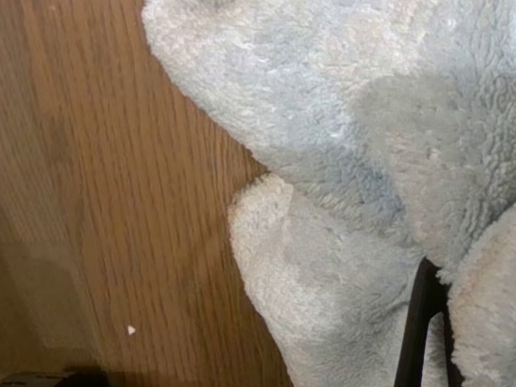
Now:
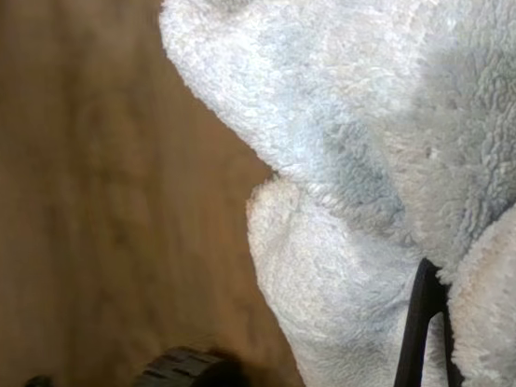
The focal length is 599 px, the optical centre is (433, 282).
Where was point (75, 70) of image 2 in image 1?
out of view
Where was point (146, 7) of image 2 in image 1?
out of view
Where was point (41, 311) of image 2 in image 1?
out of view
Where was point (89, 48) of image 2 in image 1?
out of view
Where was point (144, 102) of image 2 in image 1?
out of view
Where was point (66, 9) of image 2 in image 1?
out of view
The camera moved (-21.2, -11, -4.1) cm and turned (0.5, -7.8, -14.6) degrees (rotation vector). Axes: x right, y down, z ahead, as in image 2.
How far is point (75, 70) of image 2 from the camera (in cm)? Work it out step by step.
Same point in image 1: out of view, so can't triangulate
Depth ~ 55.4 cm
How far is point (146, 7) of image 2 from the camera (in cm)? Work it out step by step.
Same point in image 1: out of view, so can't triangulate
Depth ~ 51.7 cm
